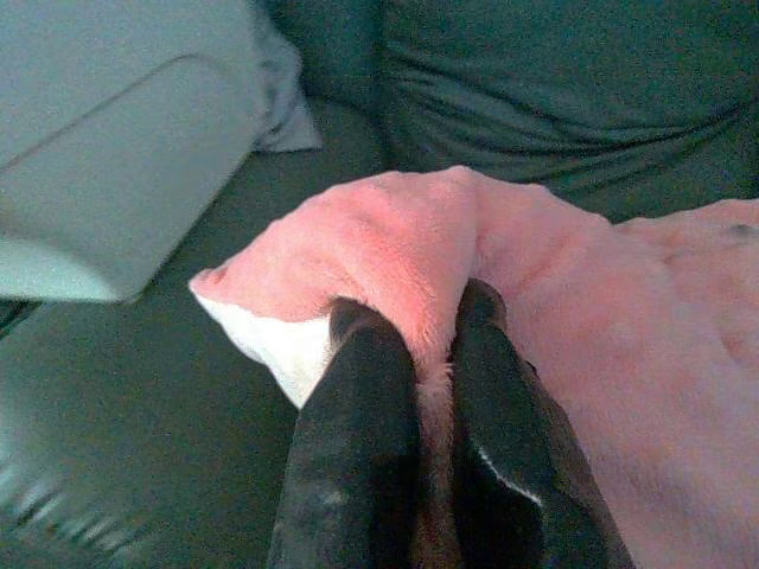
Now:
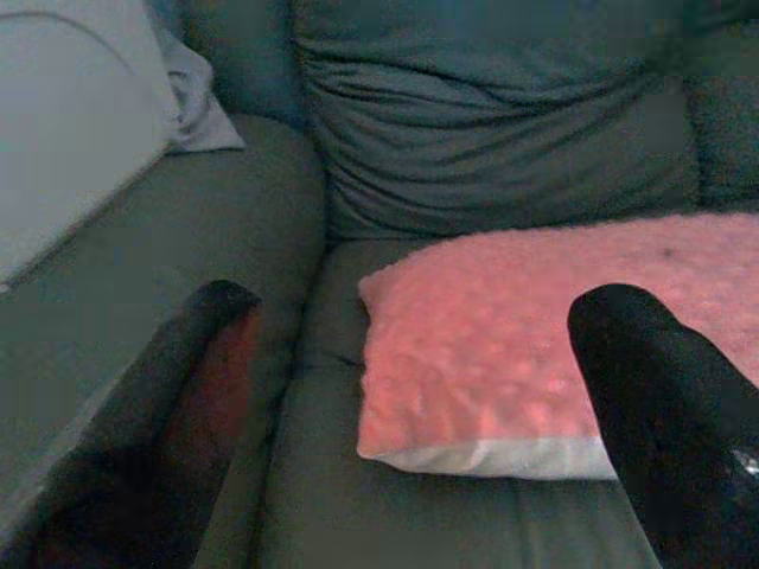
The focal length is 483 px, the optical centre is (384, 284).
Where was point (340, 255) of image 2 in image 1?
hidden
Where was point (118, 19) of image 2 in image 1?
[231, 38]
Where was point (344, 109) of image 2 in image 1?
[416, 114]
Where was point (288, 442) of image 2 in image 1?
hidden
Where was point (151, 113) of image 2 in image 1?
[247, 118]
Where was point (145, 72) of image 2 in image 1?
[246, 81]
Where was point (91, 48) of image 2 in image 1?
[209, 74]
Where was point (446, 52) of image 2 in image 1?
[522, 81]
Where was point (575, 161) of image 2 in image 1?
[622, 201]
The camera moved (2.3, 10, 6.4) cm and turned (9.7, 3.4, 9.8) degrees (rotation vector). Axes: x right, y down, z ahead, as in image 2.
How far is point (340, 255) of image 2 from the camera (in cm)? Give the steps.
In image 1: hidden, so can't triangulate
Depth by eye ~ 53.7 cm
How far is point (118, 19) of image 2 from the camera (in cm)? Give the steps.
In image 1: (231, 38)
Lens distortion: small
Without the rotation = (231, 38) rotated by (-9.7, -3.4, -9.8) degrees = (178, 159)
Disparity in y = 159 - 19 = 140 px
Pixels from centre = 159 - 284 = -125 px
Depth = (focal length * move down - pixels from centre * move ahead) / disparity = (483 * 10 - (-125) * 6.4) / 140 = (4830 - (-800)) / 140 = 5630 / 140 = 40.2 cm
